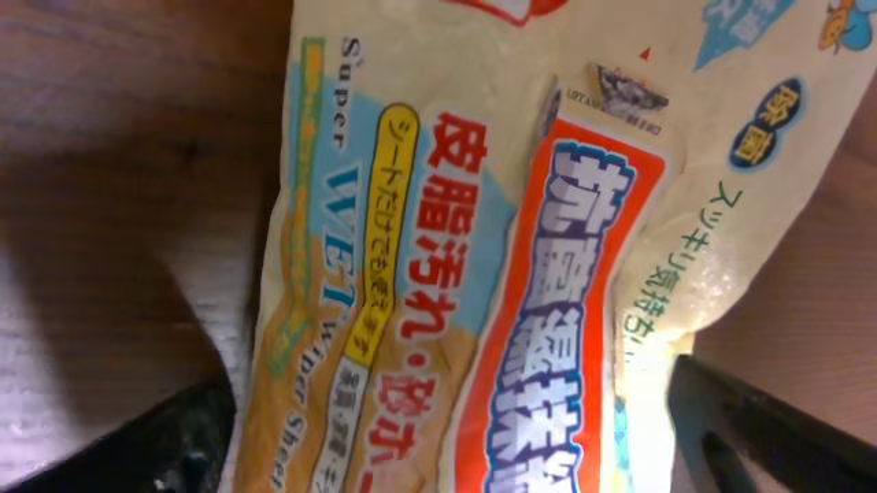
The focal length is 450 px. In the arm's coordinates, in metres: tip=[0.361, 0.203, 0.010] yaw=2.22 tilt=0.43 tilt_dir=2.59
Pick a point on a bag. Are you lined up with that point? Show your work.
Bag: at (555, 158)
Going straight down, the gripper lands at: (433, 407)
Offset right in the image: about 0.016 m
Offset up in the image: about 0.054 m
Image right, in the arm's axes = (cos(yaw), sin(yaw)) = (cos(2.22), sin(2.22)) = (-0.605, 0.797)
Image up, in the arm's axes = (-sin(yaw), cos(yaw)) = (-0.797, -0.605)
Move = offset right * image right + offset up * image up = 0.016 * (-0.605, 0.797) + 0.054 * (-0.797, -0.605) = (-0.053, -0.020) m
New position = tip + move = (0.361, 0.203) + (-0.053, -0.020) = (0.308, 0.183) m
Length of the move = sqrt((-0.053)^2 + (-0.020)^2) = 0.057 m
Lined up (within 0.02 m)? 0.057 >= 0.02, so no
